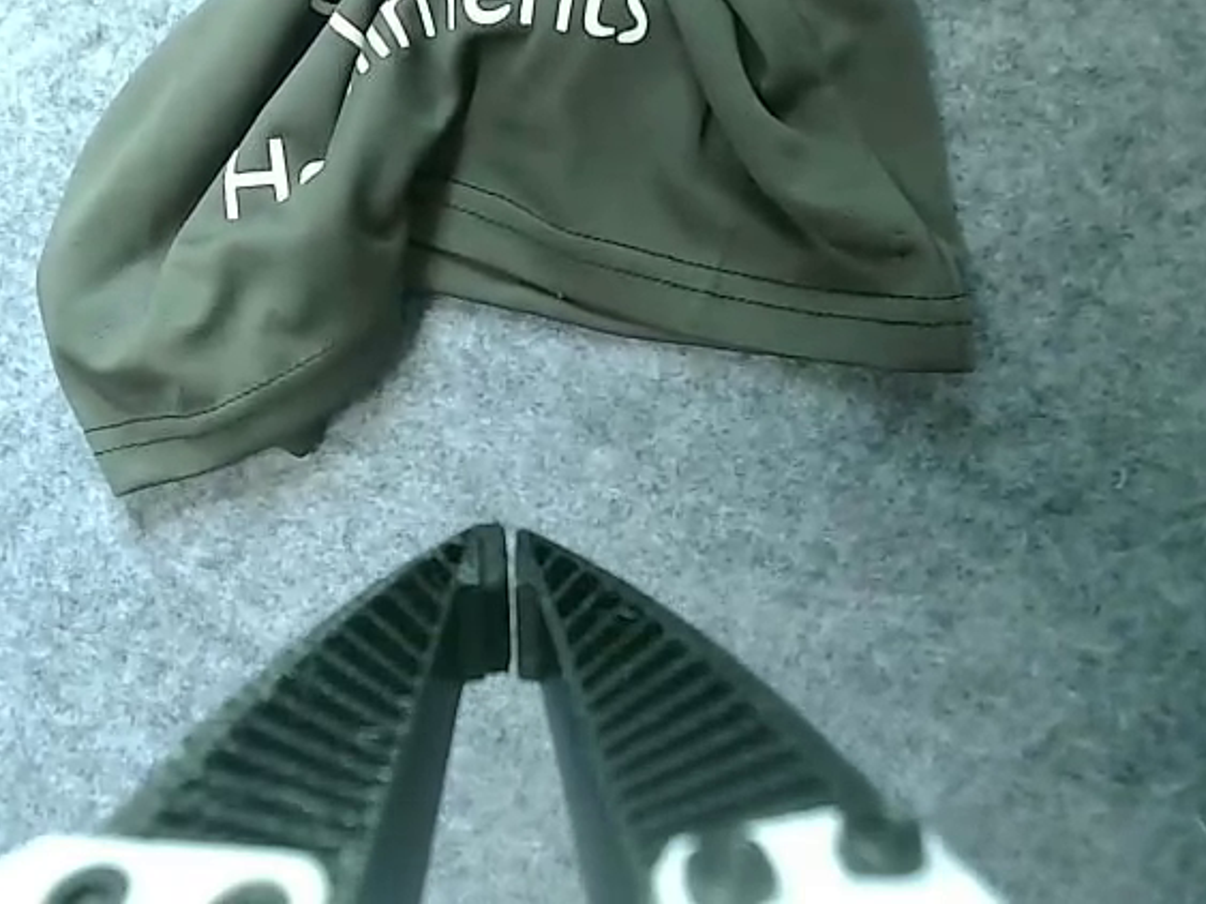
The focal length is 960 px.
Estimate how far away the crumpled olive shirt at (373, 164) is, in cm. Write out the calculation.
Physical size ≈ 22.2 cm
Endpoints: (58, 212), (931, 81)
Size in pixels = √((931 - 58)² + (212 - 81)²) = 883 px
Distance = focal length · physical size / size in pixels = 960 · 22.2 / 883 = 24.1 cm
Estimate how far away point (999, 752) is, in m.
0.235
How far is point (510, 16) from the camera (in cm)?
21.7
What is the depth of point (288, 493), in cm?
26.2
